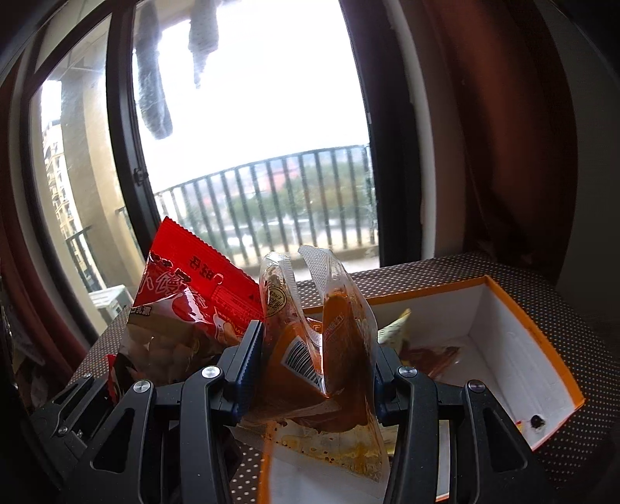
Distance from camera: which is greater, pixel (267, 418) or pixel (413, 416)? pixel (267, 418)
Distance of pixel (131, 209) relative to pixel (419, 238)? Give it in mm. Digits only. 872
Which object lies further away from the lens, pixel (131, 209) or pixel (180, 203)? pixel (180, 203)
